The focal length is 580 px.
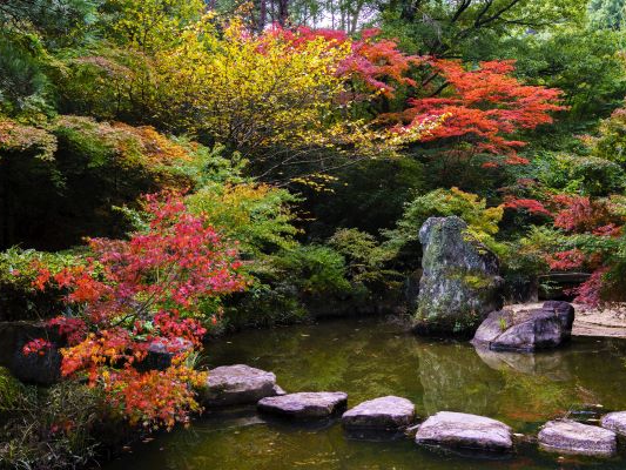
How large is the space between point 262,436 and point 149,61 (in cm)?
656

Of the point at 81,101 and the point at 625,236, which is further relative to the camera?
the point at 81,101

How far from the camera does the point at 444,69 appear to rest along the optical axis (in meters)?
11.6

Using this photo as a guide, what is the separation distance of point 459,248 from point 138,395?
6.74 meters

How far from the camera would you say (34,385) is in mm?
4433

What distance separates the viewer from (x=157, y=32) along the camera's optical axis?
34.9ft

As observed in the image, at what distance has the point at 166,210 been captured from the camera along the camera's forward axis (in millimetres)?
4703

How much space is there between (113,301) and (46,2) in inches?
83.9

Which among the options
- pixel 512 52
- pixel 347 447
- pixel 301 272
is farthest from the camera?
pixel 512 52

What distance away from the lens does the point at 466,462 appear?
443cm

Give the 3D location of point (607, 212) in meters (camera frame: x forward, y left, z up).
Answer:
(7.58, -3.84, 0.30)

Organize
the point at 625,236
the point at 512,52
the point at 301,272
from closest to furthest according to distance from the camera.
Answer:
1. the point at 625,236
2. the point at 301,272
3. the point at 512,52

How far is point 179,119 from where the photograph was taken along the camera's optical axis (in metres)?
10.4

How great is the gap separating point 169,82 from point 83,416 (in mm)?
6587

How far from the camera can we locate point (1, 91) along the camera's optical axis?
12.6ft

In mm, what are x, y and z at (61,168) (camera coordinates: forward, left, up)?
(8677, 3795, 1002)

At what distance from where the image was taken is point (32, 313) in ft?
14.9

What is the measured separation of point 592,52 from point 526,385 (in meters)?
11.1

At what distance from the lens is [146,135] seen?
8.41m

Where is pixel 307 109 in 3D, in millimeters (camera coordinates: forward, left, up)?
(10585, 109, 2291)

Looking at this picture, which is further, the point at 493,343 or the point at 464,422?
the point at 493,343

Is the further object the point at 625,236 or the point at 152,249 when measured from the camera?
the point at 625,236

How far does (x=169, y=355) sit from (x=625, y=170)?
22.8 ft
